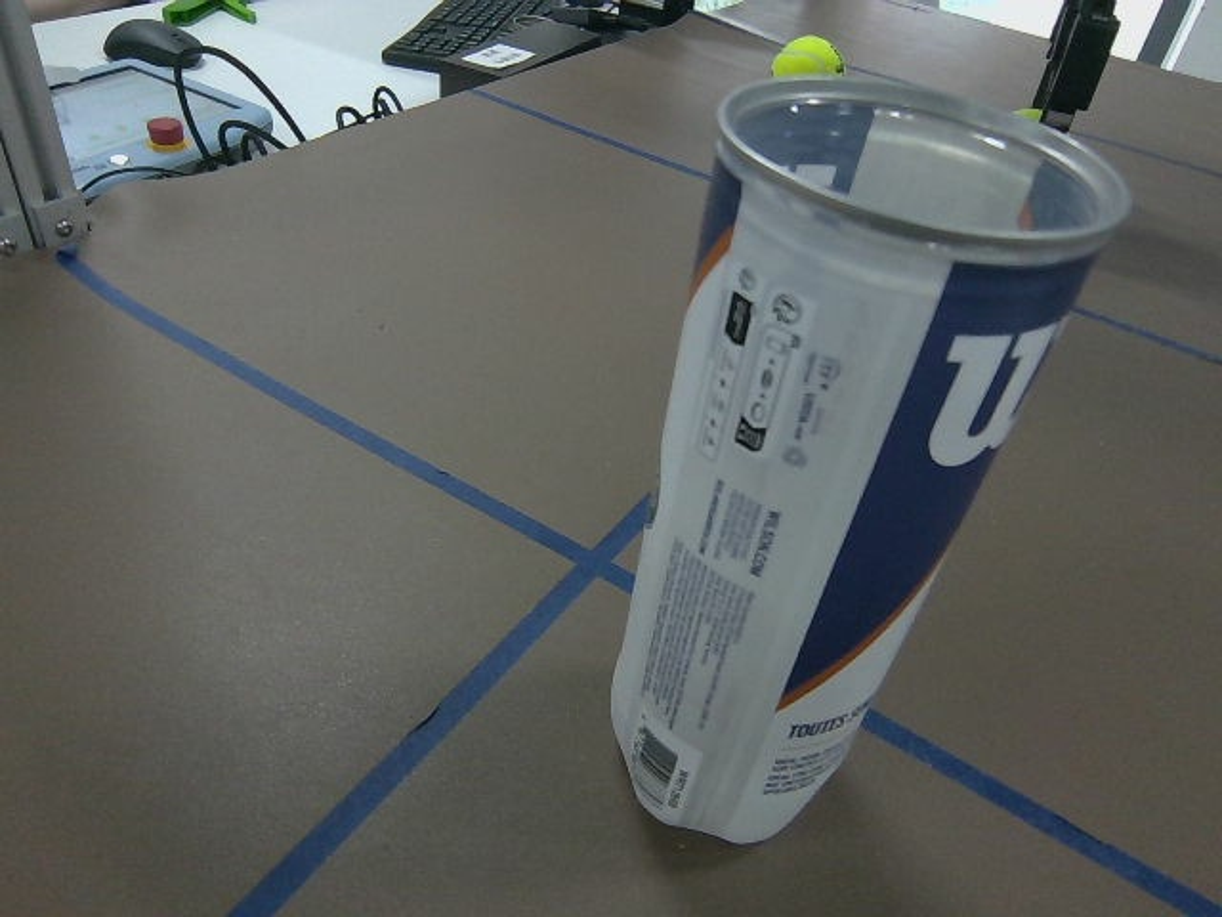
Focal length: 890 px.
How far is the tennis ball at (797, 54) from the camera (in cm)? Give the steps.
True size ≈ 5.5 cm
Edge pixels: (775, 56), (838, 53)
Size in pixels = √((838 − 775)² + (56 − 53)²) = 63 px
Depth = focal length × true size ÷ size in pixels = 890 × 5.5 ÷ 63 = 77.7 cm
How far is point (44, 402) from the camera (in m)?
0.400
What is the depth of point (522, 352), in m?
0.475
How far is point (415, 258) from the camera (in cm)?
53.8
